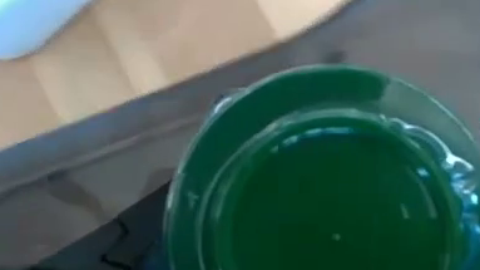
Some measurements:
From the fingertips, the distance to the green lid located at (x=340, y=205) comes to 52 millimetres.
